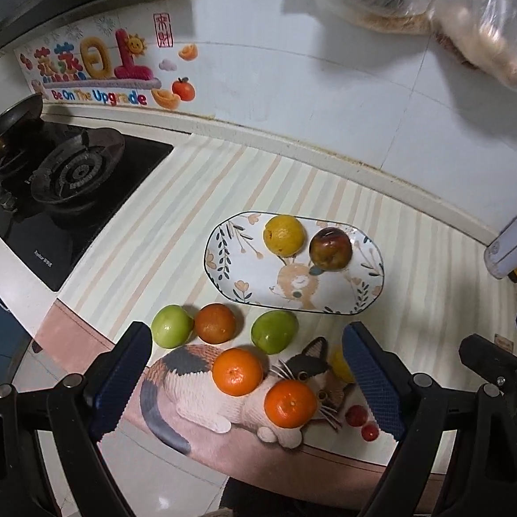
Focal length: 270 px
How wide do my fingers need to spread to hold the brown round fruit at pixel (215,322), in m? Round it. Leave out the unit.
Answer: 0.05
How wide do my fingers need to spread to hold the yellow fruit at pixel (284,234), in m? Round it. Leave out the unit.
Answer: 0.06
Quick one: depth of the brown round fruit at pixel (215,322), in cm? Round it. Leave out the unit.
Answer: 33
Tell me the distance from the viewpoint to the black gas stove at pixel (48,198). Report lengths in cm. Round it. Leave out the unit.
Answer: 47
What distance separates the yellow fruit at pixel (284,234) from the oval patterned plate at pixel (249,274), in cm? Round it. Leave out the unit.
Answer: 8
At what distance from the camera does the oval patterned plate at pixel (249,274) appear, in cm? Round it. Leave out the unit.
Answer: 41
